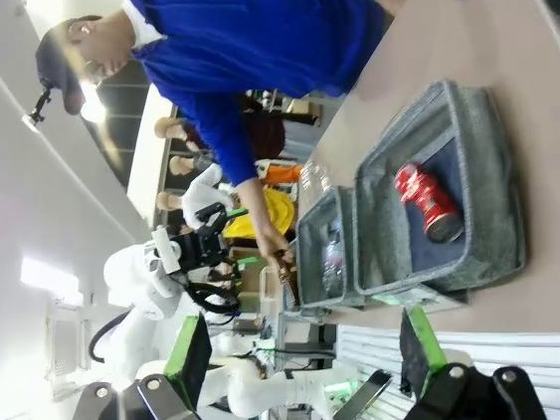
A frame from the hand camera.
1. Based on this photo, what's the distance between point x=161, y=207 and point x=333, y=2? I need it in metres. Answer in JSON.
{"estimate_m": 2.39}
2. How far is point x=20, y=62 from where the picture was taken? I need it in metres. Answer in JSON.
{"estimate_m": 1.79}
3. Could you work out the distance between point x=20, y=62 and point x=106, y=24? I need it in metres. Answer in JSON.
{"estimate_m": 1.81}
